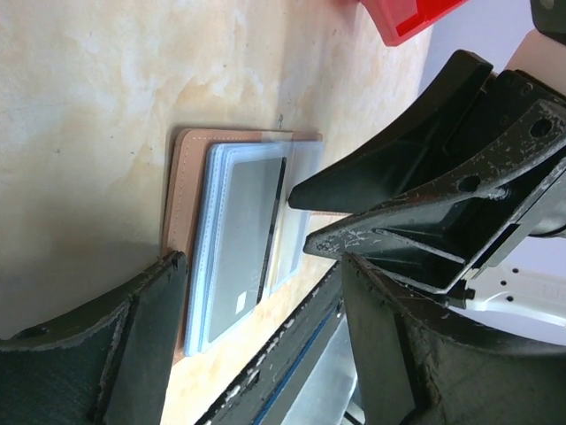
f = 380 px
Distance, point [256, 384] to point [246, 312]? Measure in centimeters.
~11 cm.
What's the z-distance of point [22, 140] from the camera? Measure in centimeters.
~9 cm.
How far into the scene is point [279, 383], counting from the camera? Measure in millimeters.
~344 mm.
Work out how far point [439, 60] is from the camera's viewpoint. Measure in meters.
~0.75 m.
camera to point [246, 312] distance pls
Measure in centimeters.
~21 cm.
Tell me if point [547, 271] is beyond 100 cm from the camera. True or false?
False.
